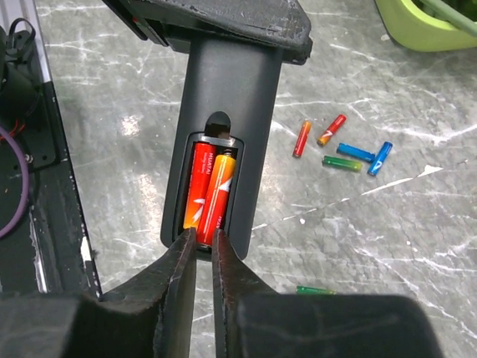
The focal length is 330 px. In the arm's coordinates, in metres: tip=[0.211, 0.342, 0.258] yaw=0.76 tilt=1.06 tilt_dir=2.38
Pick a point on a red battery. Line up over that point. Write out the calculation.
Red battery: at (218, 194)
Where the gripper would land: (205, 237)
Error right in the picture ≈ 0.007 m
Error up in the picture ≈ 0.020 m
Picture right, in the arm's axes = (cos(yaw), sin(yaw)) = (cos(0.76), sin(0.76)) = (0.725, 0.689)
Picture up, in the arm's axes = (-sin(yaw), cos(yaw)) = (-0.689, 0.725)
Move = error right * picture right + error up * picture up = 0.007 * (0.725, 0.689) + 0.020 * (-0.689, 0.725) = (-0.009, 0.019) m
Goal = tip + move = (0.211, 0.342) + (-0.009, 0.019) = (0.202, 0.361) m
Distance to move = sqrt((-0.009)^2 + 0.019^2) = 0.021 m
Lined up before the move (within 0.02 m)? 0.021 >= 0.02, so no
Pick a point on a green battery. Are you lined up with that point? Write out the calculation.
Green battery: at (331, 161)
Where the gripper would land: (205, 237)
Error right in the picture ≈ 0.118 m
Error up in the picture ≈ 0.104 m
Picture right, in the arm's axes = (cos(yaw), sin(yaw)) = (cos(0.76), sin(0.76)) = (0.725, 0.689)
Picture up, in the arm's axes = (-sin(yaw), cos(yaw)) = (-0.689, 0.725)
Move = error right * picture right + error up * picture up = 0.118 * (0.725, 0.689) + 0.104 * (-0.689, 0.725) = (0.014, 0.157) m
Goal = tip + move = (0.211, 0.342) + (0.014, 0.157) = (0.225, 0.499) m
Distance to move = sqrt(0.014^2 + 0.157^2) = 0.158 m
Lined up (within 0.02 m)? 0.158 >= 0.02, so no
